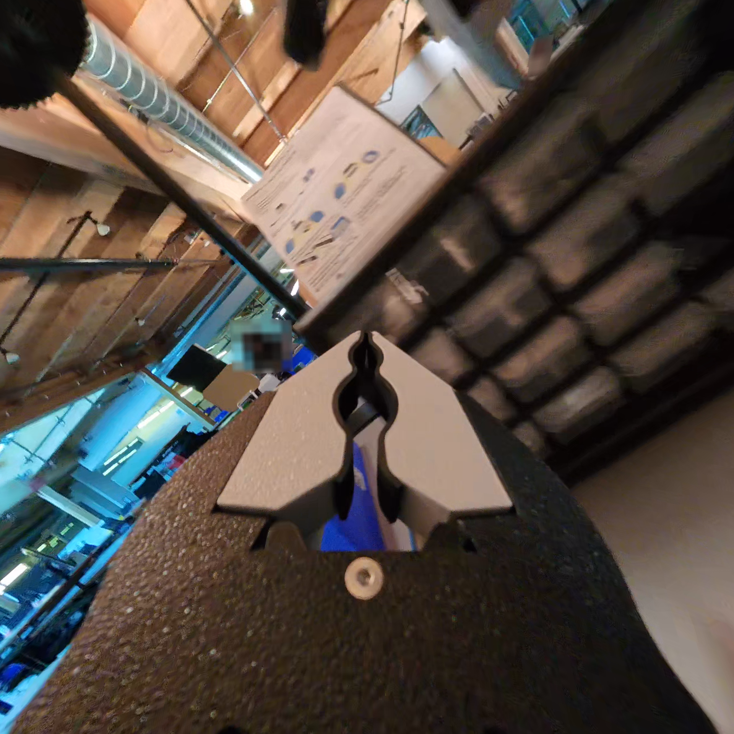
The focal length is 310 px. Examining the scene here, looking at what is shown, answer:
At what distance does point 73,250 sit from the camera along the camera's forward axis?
3695 millimetres

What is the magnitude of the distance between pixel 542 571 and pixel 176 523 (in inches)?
2.74

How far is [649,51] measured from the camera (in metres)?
0.14

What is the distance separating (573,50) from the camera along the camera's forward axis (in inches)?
5.39

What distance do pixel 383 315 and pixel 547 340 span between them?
0.10 metres

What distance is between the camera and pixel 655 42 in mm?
140

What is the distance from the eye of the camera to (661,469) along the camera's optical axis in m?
0.19

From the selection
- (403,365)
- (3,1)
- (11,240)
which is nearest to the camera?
(403,365)

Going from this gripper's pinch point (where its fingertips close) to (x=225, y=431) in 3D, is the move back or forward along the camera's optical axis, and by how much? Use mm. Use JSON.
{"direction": "back", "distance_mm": 70}

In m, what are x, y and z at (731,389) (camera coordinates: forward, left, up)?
(0.192, -0.227, -0.014)

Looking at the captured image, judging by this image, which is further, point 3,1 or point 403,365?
point 3,1

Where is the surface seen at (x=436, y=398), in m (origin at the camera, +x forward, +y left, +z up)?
(0.094, -0.021, -0.010)

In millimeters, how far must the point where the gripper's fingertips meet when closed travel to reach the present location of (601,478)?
194

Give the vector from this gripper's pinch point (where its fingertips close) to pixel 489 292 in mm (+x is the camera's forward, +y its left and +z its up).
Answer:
(31, -73, 30)

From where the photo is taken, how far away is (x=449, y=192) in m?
0.16

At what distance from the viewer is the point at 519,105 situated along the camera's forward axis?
146 millimetres

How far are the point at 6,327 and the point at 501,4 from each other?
571.2 centimetres

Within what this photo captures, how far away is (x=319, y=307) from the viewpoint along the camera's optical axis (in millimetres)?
181

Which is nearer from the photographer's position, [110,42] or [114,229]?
[110,42]

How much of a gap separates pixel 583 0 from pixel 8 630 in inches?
428.17

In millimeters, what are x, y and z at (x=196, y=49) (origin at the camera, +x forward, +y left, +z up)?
(2533, 1401, 2612)

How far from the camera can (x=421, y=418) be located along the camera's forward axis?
3.42 inches

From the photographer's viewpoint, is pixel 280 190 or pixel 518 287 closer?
pixel 518 287

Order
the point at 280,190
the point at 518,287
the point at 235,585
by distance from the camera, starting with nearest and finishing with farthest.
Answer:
the point at 235,585
the point at 518,287
the point at 280,190

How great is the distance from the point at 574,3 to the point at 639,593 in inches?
288.43

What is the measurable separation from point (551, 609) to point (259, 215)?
69.8cm

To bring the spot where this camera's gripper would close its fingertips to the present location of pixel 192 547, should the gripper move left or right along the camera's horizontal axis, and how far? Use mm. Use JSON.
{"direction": "left", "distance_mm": 33}
